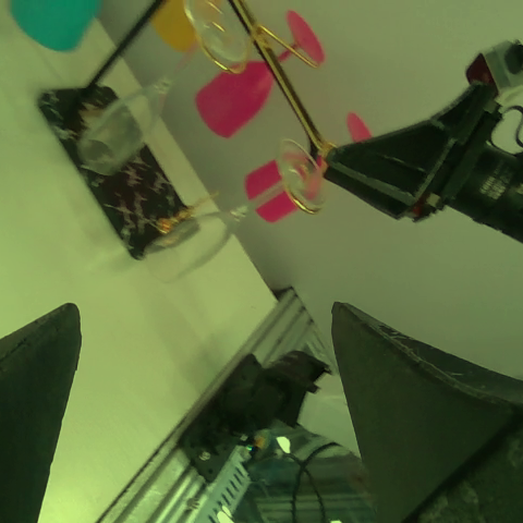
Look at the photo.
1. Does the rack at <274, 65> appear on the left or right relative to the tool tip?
Right.
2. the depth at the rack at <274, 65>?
46.4 cm.
